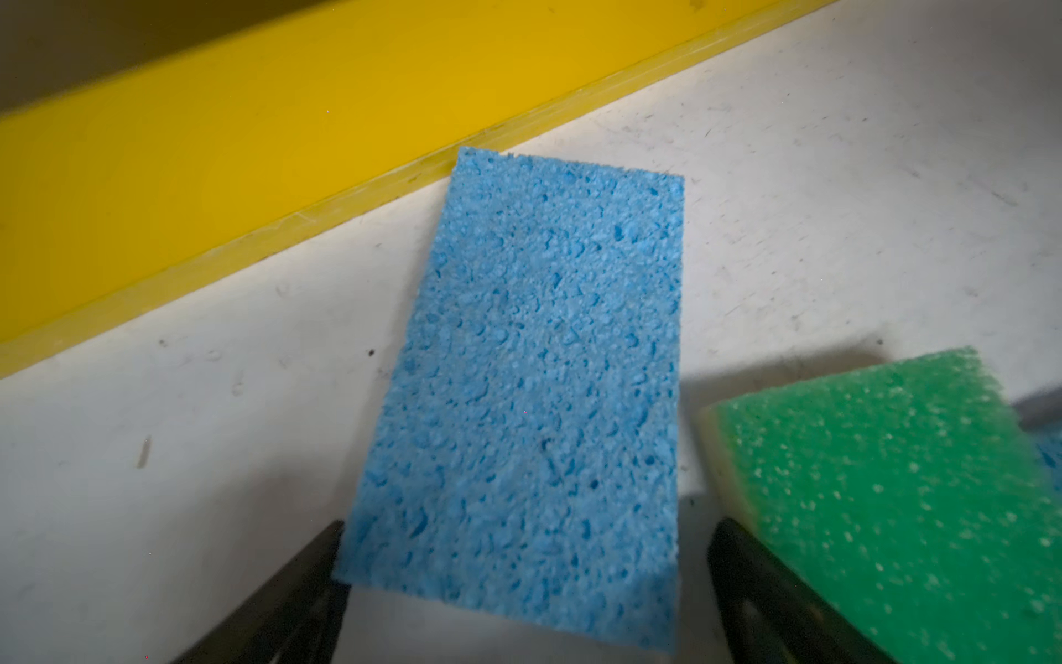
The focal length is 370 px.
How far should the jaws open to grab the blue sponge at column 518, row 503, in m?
0.074 metres

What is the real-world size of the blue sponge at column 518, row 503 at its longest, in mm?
118 millimetres

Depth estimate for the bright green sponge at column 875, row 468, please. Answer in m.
0.085 metres

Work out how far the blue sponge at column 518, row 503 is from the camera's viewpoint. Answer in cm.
8.8 centimetres

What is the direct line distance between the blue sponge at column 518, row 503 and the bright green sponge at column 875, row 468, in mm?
82 millimetres

